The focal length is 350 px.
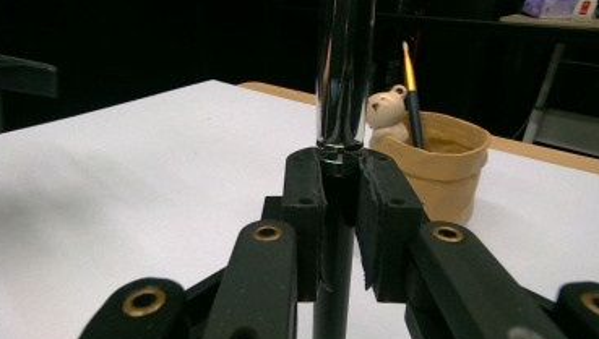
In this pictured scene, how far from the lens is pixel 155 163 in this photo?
373 millimetres

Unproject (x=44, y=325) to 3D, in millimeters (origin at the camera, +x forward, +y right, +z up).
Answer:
(202, -144, -88)

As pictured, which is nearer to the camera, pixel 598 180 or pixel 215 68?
pixel 598 180

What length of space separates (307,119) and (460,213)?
28.5 centimetres

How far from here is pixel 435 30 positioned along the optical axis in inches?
41.62

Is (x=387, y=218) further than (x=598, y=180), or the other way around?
(x=598, y=180)

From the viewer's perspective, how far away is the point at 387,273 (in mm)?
73

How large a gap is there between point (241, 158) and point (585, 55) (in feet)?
4.97

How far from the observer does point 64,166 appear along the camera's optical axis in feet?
1.21

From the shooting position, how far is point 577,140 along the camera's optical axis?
1400mm

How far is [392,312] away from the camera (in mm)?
203

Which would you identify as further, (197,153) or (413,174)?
(197,153)

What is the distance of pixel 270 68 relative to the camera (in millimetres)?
1532

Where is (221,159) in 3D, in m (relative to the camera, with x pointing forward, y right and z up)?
(0.379, -0.083, 0.011)

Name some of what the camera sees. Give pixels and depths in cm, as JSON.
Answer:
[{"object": "black pen", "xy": [341, 172], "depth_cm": 8.3}, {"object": "tan pouch", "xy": [440, 166], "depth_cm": 21.3}]

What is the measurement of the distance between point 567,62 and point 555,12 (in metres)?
0.41

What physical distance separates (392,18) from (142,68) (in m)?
0.87

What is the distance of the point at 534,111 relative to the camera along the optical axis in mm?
1416
